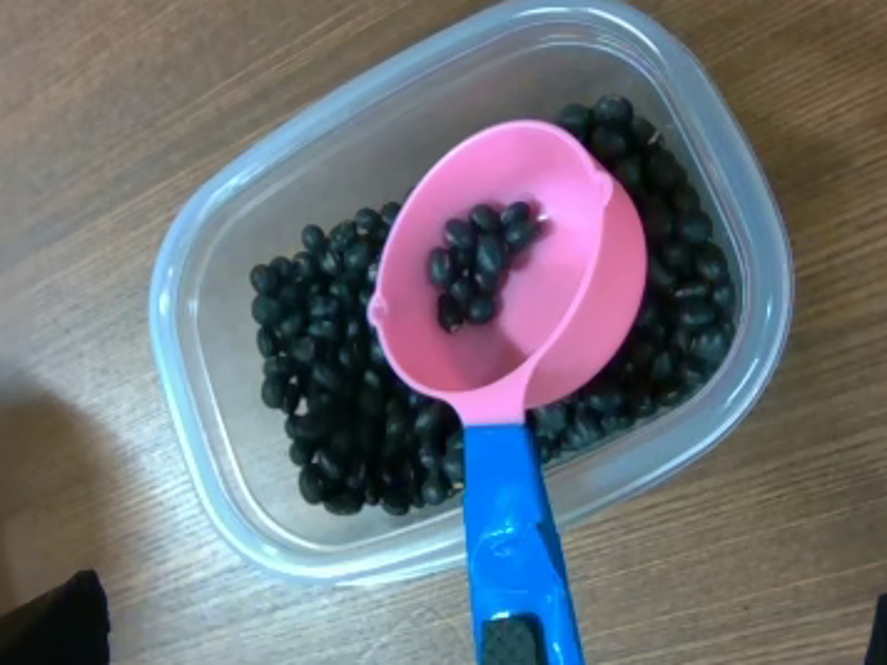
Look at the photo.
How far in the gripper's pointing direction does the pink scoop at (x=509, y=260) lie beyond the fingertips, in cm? ~14.8 cm.
